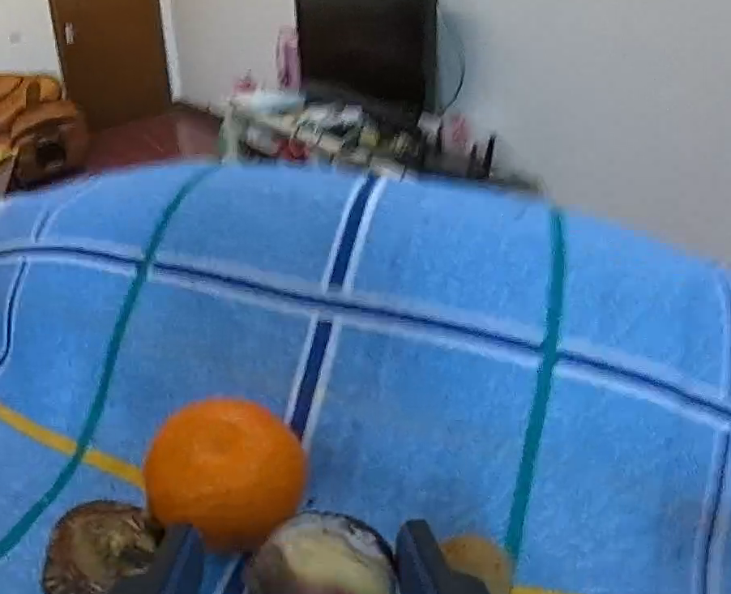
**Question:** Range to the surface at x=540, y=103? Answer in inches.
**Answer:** Close to 50.8 inches.

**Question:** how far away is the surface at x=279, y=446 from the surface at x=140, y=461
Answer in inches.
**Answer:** It's about 2.4 inches.

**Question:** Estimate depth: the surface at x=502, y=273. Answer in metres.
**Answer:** Close to 0.172 metres.

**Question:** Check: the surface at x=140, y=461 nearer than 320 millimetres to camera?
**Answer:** Yes.

